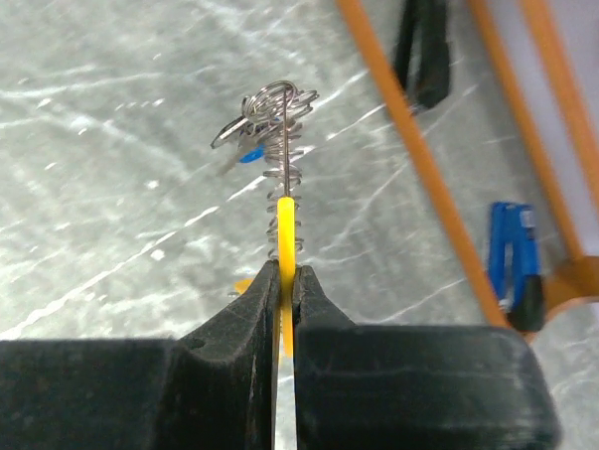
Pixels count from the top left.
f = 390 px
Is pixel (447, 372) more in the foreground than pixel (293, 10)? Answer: Yes
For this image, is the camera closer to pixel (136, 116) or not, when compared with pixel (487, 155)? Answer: Yes
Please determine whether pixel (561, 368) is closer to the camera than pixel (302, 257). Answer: No
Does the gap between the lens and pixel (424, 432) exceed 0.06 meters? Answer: No
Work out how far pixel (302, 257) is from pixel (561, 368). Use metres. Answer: 0.427 meters
